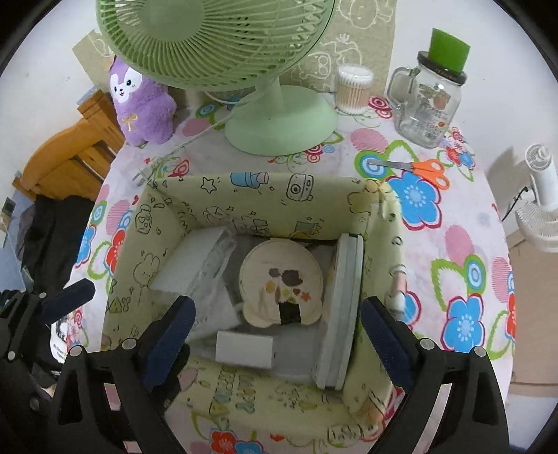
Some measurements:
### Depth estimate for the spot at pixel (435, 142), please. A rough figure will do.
Approx. 23 cm

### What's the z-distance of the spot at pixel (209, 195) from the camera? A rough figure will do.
Approx. 15 cm

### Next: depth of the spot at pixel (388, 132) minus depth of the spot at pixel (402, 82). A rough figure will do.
Approx. 7 cm

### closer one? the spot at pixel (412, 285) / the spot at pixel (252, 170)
The spot at pixel (412, 285)

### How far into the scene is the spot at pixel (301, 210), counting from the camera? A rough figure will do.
Approx. 16 cm

